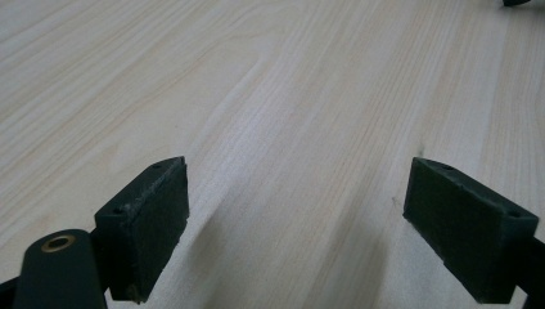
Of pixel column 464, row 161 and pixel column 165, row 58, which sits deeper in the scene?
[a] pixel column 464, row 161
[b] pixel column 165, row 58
[b]
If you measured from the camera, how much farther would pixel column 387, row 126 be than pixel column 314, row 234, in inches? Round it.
1 inch
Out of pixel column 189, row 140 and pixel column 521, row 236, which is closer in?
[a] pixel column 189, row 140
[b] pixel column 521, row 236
[b]
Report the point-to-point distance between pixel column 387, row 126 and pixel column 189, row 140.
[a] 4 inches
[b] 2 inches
[a]
